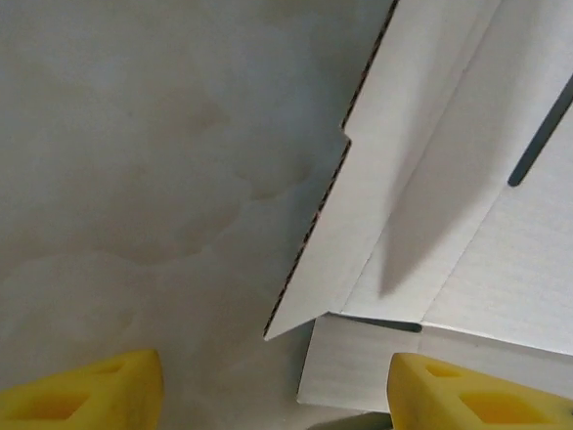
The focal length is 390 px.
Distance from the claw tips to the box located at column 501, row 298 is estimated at 0.08m.
